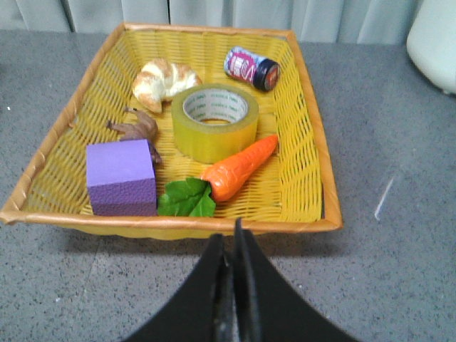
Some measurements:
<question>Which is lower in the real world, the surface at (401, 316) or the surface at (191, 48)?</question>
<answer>The surface at (401, 316).</answer>
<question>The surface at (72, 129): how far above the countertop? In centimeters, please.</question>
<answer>5.3 cm.</answer>
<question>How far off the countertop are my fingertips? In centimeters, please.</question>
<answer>20.9 cm.</answer>
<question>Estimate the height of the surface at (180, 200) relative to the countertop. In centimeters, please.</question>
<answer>3.9 cm.</answer>
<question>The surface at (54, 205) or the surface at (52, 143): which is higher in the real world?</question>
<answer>The surface at (52, 143).</answer>
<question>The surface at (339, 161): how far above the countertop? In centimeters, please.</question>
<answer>0.0 cm.</answer>
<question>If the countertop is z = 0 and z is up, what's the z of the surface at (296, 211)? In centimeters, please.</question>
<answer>3.5 cm.</answer>
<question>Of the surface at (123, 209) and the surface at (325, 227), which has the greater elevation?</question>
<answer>The surface at (325, 227).</answer>
